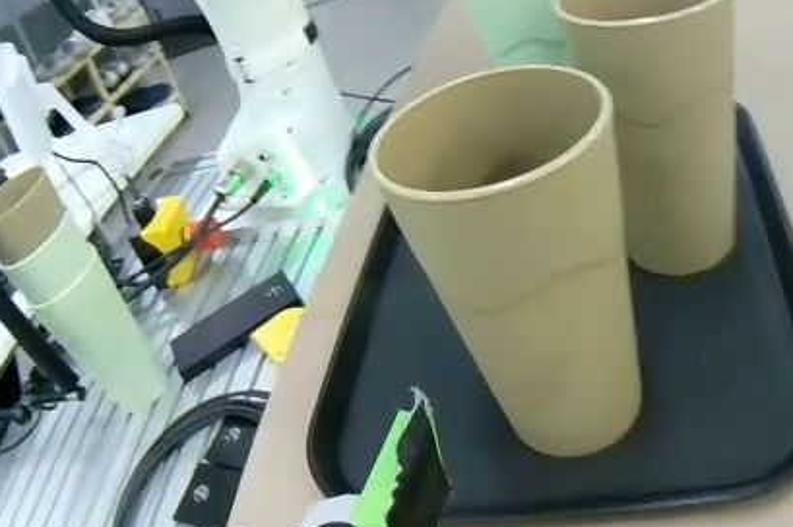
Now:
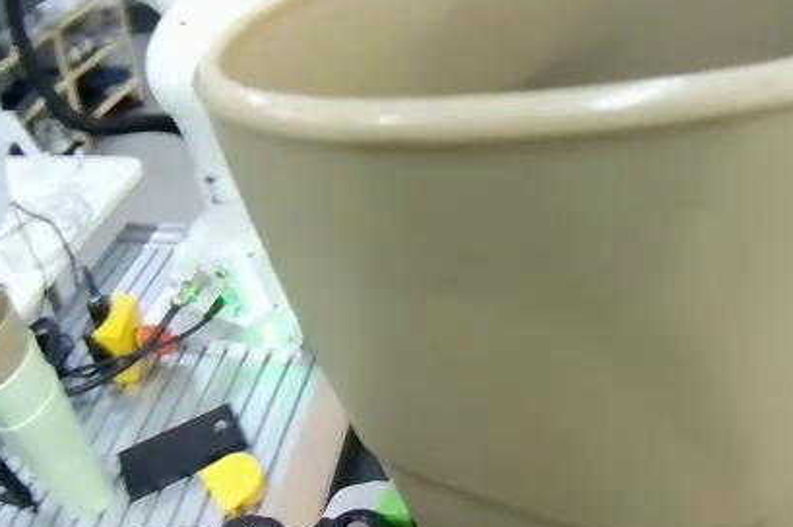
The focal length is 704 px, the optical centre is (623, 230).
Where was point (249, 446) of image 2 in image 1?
[303, 303]
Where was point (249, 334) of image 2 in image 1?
[298, 211]
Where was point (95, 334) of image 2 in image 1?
[142, 233]
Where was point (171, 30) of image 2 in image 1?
out of view
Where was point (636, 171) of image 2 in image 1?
out of view
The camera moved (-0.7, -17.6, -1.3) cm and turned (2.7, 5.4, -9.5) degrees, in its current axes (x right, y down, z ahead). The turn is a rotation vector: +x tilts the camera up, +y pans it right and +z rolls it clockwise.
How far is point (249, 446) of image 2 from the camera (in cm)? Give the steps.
Match in image 1: (303, 303)
Lens distortion: too large to triangulate
Depth by eye ≈ 62.4 cm
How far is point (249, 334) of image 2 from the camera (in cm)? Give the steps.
Match in image 1: (298, 211)
Lens distortion: too large to triangulate
Depth by eye ≈ 73.7 cm
